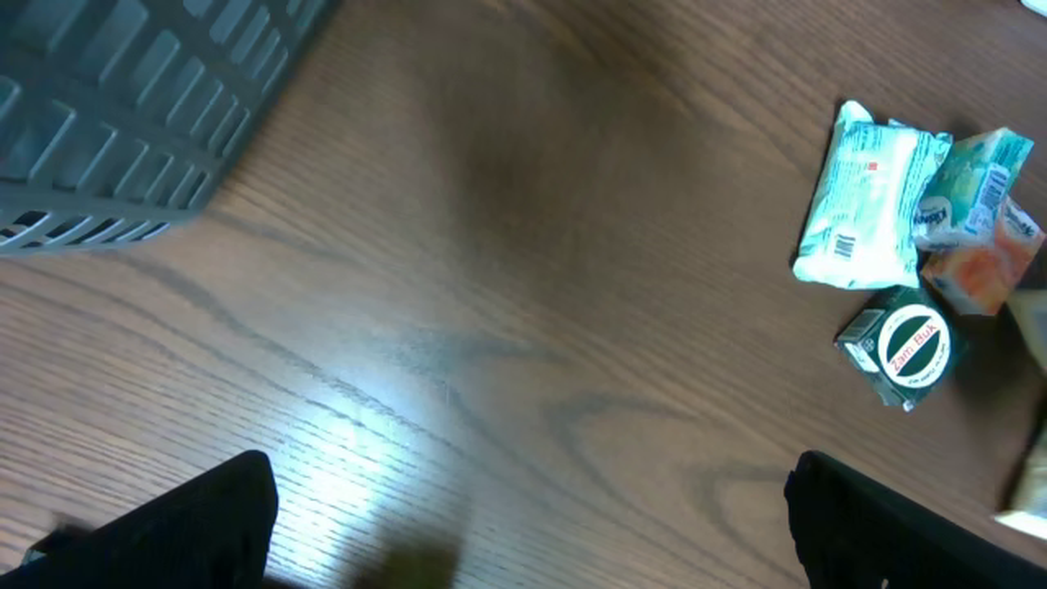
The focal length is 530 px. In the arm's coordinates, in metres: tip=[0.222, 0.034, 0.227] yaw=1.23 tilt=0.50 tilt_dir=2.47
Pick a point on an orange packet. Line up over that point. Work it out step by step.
Orange packet: at (990, 269)
Going straight down, the gripper lands at: (458, 353)
Offset right in the image ≈ 0.353 m
Offset up in the image ≈ 0.060 m
Image right, in the arm's axes = (cos(yaw), sin(yaw)) = (cos(1.23), sin(1.23)) = (0.334, 0.942)
Image up, in the arm's axes = (-sin(yaw), cos(yaw)) = (-0.942, 0.334)
Move = offset right · image right + offset up · image up = 0.353 · (0.334, 0.942) + 0.060 · (-0.942, 0.334) = (0.061, 0.353) m
New position = tip + move = (0.222, 0.034) + (0.061, 0.353) = (0.283, 0.387) m
Distance to move = √(0.061² + 0.353²) = 0.358 m
Lined up already (within 0.02 m)? 0.358 ≥ 0.02, so no
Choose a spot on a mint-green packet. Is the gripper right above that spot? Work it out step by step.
Mint-green packet: at (866, 206)
Going straight down, the gripper lands at: (458, 353)
Offset right in the image ≈ 0.259 m
Offset up in the image ≈ 0.098 m
Image right, in the arm's axes = (cos(yaw), sin(yaw)) = (cos(1.23), sin(1.23)) = (0.334, 0.942)
Image up, in the arm's axes = (-sin(yaw), cos(yaw)) = (-0.942, 0.334)
Move = offset right · image right + offset up · image up = 0.259 · (0.334, 0.942) + 0.098 · (-0.942, 0.334) = (-0.006, 0.277) m
New position = tip + move = (0.222, 0.034) + (-0.006, 0.277) = (0.216, 0.311) m
Distance to move = √((-0.006)² + 0.277²) = 0.277 m
Lined up (within 0.02 m)? 0.277 ≥ 0.02, so no
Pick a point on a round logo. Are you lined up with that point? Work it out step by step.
Round logo: at (903, 347)
Going straight down, the gripper lands at: (458, 353)
Offset right in the image ≈ 0.295 m
Offset up in the image ≈ 0.006 m
Image right, in the arm's axes = (cos(yaw), sin(yaw)) = (cos(1.23), sin(1.23)) = (0.334, 0.942)
Image up, in the arm's axes = (-sin(yaw), cos(yaw)) = (-0.942, 0.334)
Move = offset right · image right + offset up · image up = 0.295 · (0.334, 0.942) + 0.006 · (-0.942, 0.334) = (0.093, 0.280) m
New position = tip + move = (0.222, 0.034) + (0.093, 0.280) = (0.315, 0.314) m
Distance to move = √(0.093² + 0.280²) = 0.295 m
Lined up (within 0.02 m)? 0.295 ≥ 0.02, so no
